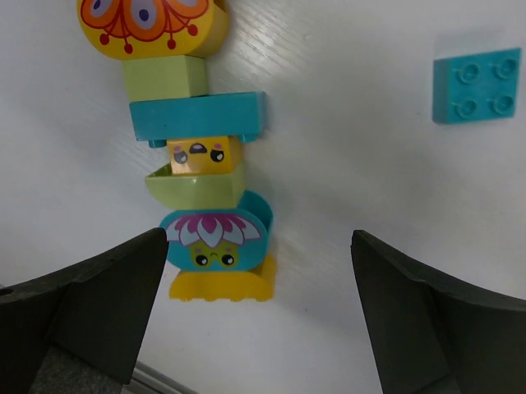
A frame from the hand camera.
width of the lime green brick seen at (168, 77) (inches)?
About 0.7 inches.
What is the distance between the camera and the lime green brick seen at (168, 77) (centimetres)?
Depth: 15.0 centimetres.
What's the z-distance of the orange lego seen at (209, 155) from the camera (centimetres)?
Approximately 16.1 centimetres.
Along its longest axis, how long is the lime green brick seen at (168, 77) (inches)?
Estimated 1.6 inches.
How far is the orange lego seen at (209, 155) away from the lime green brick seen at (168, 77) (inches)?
About 1.6 inches, straight-line.
